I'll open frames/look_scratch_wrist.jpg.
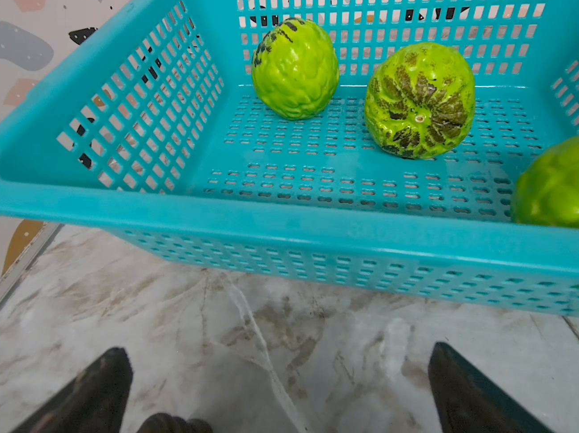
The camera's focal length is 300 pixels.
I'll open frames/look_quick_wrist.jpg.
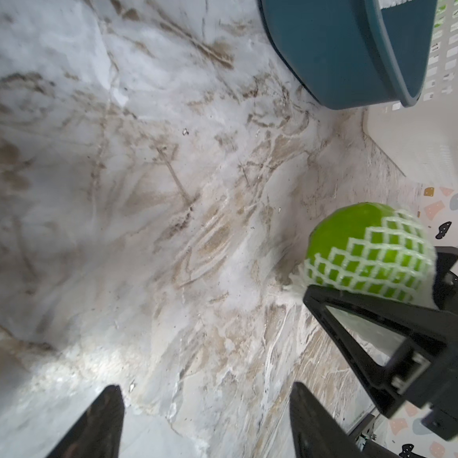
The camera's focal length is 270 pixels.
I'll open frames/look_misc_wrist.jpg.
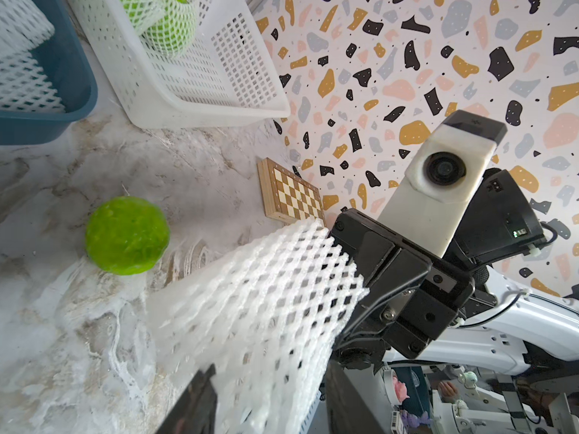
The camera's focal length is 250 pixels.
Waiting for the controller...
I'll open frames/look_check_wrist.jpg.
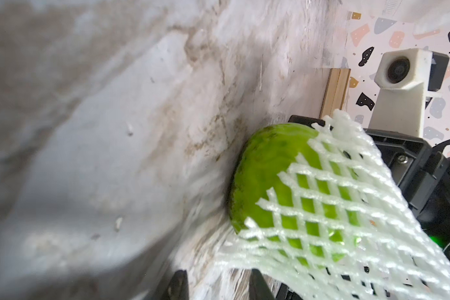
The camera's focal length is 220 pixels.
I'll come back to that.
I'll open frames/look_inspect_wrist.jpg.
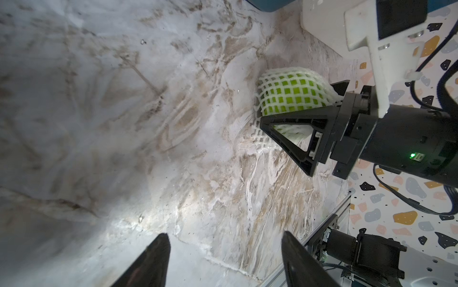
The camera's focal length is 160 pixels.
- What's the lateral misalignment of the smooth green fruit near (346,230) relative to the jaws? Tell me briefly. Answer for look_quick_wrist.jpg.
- It comes to 0.090 metres right.
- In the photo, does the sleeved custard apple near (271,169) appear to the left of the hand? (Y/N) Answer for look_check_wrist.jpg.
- N
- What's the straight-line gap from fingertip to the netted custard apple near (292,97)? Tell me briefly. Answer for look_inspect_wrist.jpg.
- Around 0.162 metres, I'd say.
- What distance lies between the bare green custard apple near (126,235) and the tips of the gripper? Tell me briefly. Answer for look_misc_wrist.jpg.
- 0.189 metres, roughly.
